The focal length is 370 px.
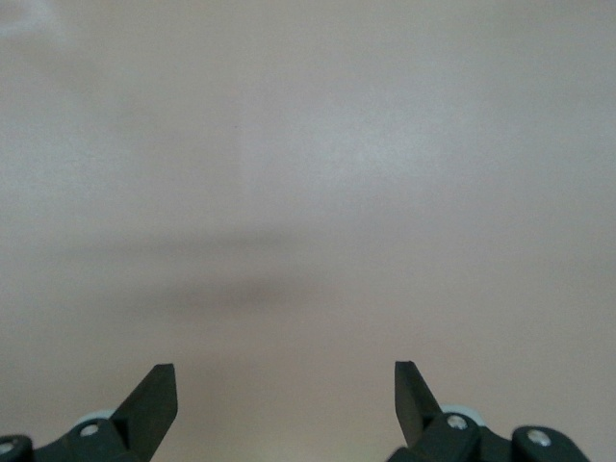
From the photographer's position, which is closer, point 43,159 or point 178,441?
point 43,159

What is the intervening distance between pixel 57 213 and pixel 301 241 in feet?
1.40

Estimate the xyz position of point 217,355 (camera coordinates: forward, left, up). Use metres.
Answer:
(0.674, 0.170, -0.224)

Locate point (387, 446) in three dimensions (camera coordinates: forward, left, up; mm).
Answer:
(698, -145, -404)

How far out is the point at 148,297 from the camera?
2.166 ft

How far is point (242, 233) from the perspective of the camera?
64.9 cm

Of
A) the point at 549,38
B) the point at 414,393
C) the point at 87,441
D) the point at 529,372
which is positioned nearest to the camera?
the point at 87,441

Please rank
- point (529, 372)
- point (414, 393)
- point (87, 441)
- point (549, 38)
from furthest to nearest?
point (529, 372) > point (549, 38) > point (414, 393) > point (87, 441)

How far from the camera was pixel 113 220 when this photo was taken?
2.113 feet

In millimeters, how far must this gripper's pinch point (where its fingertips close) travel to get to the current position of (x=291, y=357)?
540

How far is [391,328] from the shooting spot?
0.67 m

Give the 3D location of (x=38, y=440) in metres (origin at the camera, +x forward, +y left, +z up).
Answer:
(0.685, 0.504, -0.385)

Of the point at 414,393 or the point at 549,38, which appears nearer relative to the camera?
the point at 414,393

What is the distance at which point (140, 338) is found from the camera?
2.192 ft

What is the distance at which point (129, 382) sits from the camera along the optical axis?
0.67m

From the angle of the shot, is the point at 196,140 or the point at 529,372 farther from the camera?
the point at 529,372

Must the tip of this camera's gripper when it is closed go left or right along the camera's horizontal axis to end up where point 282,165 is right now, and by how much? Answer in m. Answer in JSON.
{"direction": "left", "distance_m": 0.037}

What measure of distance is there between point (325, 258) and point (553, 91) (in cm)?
47.1

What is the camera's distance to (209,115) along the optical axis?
621mm

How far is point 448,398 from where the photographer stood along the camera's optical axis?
68.8 centimetres

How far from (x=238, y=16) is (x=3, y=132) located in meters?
0.44

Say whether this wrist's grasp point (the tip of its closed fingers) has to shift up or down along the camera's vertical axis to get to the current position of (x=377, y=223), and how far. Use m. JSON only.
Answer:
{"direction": "up", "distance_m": 0.075}

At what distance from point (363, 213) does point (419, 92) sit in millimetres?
219

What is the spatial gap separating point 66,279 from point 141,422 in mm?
651

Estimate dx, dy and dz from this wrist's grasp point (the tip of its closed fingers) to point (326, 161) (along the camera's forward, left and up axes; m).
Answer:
(0.468, -0.038, 0.180)

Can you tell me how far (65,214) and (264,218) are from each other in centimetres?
34.5

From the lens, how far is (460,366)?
68.0cm
